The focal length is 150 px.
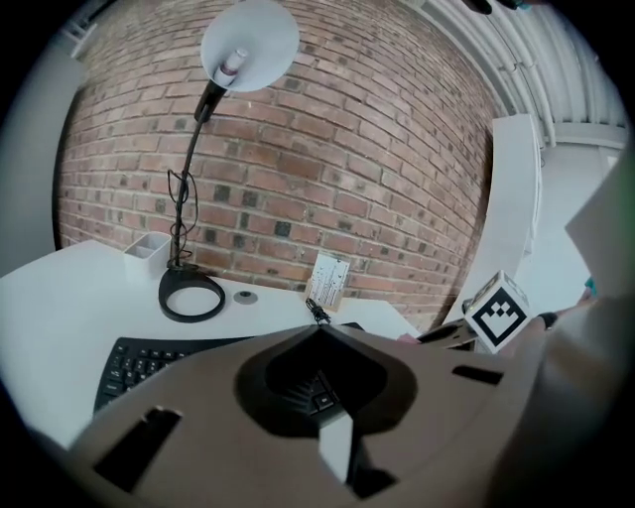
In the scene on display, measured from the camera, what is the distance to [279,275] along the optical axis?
0.439 m

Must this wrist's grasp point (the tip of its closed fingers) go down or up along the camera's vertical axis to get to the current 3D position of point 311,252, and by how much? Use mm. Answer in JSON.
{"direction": "up", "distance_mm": 55}

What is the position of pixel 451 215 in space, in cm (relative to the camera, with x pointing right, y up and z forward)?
(61.0, 17.2, 54.5)

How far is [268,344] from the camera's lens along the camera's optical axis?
0.235ft

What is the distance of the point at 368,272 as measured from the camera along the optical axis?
1.681 ft

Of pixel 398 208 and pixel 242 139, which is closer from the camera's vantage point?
pixel 242 139

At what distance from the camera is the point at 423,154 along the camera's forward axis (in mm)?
427

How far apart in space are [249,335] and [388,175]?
0.564m

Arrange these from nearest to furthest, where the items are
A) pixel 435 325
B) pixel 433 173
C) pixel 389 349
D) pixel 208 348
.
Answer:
pixel 389 349 → pixel 208 348 → pixel 433 173 → pixel 435 325

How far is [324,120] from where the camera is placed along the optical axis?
33.4cm

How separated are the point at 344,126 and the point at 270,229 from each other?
36.6 cm

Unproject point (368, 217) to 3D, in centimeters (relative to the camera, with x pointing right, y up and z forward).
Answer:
(15.5, 11.1, 45.2)

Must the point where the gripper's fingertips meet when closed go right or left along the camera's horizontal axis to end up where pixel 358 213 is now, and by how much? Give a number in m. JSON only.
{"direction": "right", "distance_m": 0.112}

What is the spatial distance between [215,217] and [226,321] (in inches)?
10.58

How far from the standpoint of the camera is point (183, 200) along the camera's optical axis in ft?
0.893

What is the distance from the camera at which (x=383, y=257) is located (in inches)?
20.04

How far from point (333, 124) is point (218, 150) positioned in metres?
0.319

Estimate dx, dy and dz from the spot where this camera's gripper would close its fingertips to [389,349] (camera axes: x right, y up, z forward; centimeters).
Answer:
(2.8, 0.3, -4.5)

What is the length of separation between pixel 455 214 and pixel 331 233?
63.0 centimetres

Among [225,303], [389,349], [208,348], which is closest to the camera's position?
[389,349]

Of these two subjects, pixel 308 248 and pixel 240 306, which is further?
pixel 308 248

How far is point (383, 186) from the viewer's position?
431 millimetres

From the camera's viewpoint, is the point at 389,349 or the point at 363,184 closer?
the point at 389,349

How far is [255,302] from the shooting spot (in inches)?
13.27

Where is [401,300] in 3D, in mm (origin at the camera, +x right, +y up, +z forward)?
(367, -211, 604)

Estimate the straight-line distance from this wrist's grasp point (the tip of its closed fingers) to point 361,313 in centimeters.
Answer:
35.5

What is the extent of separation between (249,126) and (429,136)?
0.626 metres
